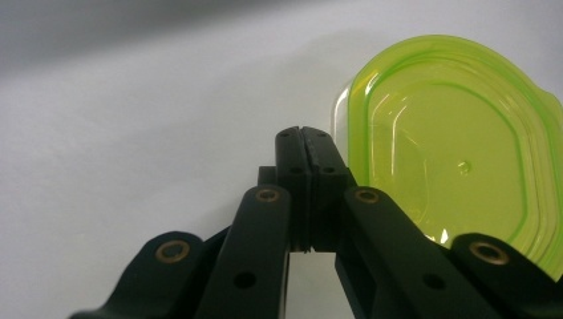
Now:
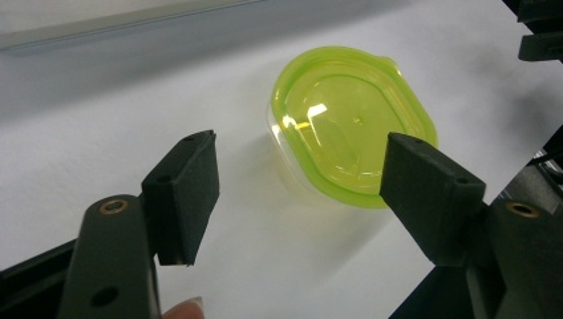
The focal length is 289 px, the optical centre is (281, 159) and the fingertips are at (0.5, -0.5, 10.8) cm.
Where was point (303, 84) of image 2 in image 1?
[402, 81]
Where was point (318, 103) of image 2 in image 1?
[415, 116]
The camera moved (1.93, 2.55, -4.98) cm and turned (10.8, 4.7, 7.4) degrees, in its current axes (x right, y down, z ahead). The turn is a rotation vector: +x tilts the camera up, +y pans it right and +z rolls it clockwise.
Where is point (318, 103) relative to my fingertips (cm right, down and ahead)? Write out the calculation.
In image 1: (415, 116)
Lens distortion: small
Without the rotation = (415, 116) rotated by (-10.8, -4.7, -7.4) degrees = (383, 157)
Shift in x = 383 - 318 = 65 px
Pixels from centre = 383 - 281 = 102 px
Depth = (focal length * move right - pixels from centre * move ahead) / shift = (289 * 1.93 - 102 * (-4.98)) / 65 = (557.77 - (-507.96)) / 65 = 1065.73 / 65 = 16.4 cm
Right of the camera = (x - centre x) * depth / focal length = (318 - 281) * 16.4 / 289 = 2.1 cm
Down from the camera = (y - centre y) * depth / focal length = (103 - 159) * 16.4 / 289 = -3.2 cm
From the fingertips = (right, down, depth) - fingertips = (2.1, -3.2, 16.4) - (0.5, -0.5, 10.8) = (1.6, -2.7, 5.6) cm
Would closing now pinch that exact spot? no
